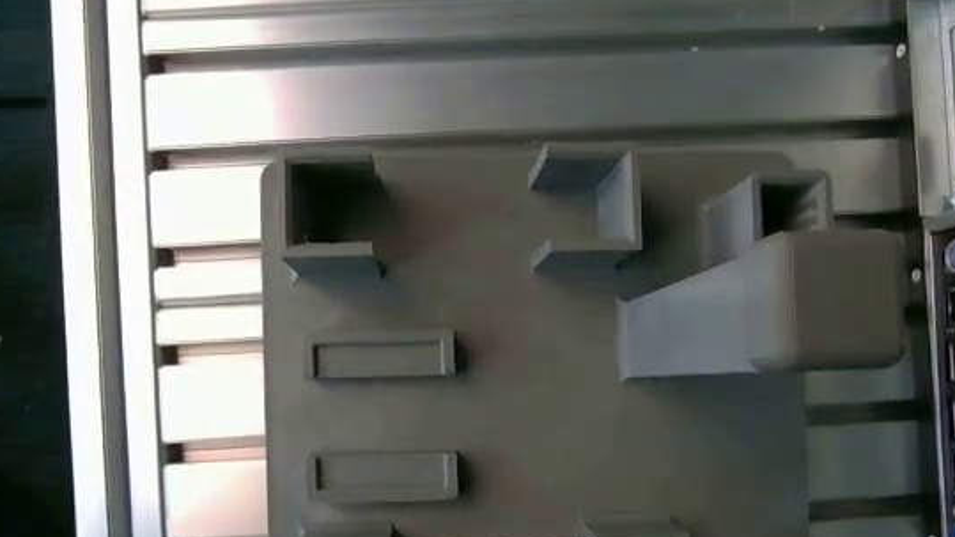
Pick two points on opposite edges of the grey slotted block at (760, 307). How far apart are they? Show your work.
Real size ≈ 2.8 cm
Endpoints: (757, 243), (763, 370)
Apparent size = √((763 - 757)² + (370 - 243)²) = 127 px
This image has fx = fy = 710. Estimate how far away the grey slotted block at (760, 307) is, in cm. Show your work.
Distance from the camera = focal length × real size / apparent size = 710 × 2.8 / 127 = 15.7 cm
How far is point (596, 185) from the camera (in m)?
0.27
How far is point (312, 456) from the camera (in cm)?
26.6
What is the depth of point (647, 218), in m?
0.28
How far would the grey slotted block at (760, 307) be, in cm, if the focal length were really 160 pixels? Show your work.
Distance from the camera = focal length × real size / apparent size = 160 × 2.8 / 127 = 3.5 cm
